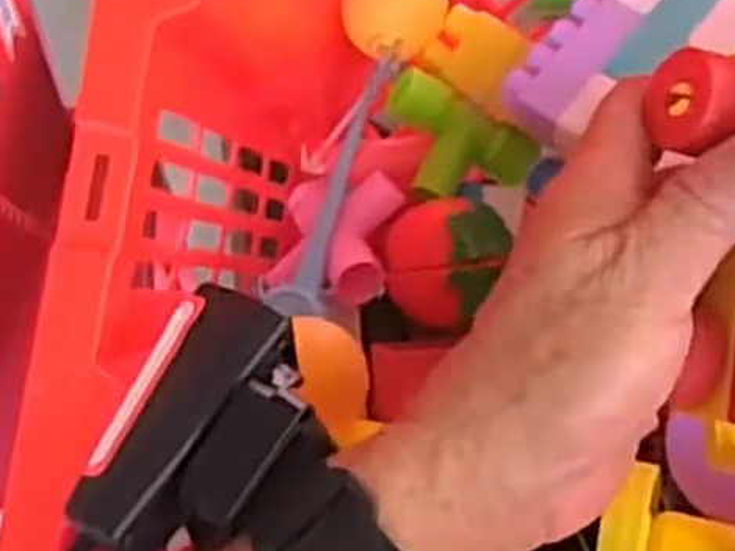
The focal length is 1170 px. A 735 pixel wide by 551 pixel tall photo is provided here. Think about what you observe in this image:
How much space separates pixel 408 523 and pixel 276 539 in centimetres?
3.0

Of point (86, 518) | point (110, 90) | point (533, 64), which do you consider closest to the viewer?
point (86, 518)

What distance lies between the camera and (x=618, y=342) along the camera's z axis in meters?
0.28

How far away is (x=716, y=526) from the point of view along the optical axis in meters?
0.38

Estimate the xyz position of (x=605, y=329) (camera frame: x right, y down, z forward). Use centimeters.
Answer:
(5.4, 1.2, 27.5)

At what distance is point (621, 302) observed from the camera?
0.907 feet

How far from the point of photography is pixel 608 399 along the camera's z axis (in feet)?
0.91

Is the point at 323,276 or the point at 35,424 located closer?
the point at 35,424

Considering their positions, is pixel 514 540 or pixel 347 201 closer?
pixel 514 540

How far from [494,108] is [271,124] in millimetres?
83

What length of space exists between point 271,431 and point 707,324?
0.365 feet

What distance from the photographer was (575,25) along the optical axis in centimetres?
39.2

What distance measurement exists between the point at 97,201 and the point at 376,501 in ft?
0.35

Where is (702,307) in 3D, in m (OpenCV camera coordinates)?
(0.083, 0.008, 0.300)

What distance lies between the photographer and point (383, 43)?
41.4cm

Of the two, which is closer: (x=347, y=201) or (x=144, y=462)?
(x=144, y=462)

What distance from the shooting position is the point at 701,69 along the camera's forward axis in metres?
0.30

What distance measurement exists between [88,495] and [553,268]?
0.12m

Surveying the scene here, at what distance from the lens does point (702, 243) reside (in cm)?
28.4

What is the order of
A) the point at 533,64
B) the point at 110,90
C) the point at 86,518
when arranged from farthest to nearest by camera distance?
the point at 533,64, the point at 110,90, the point at 86,518

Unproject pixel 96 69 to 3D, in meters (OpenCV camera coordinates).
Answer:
(-0.071, -0.054, 0.303)

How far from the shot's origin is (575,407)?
10.79 inches

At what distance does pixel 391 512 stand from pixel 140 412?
6.4 centimetres
